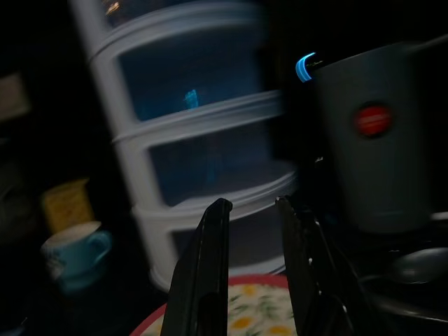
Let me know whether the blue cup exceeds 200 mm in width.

Nope

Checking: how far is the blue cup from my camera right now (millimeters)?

438

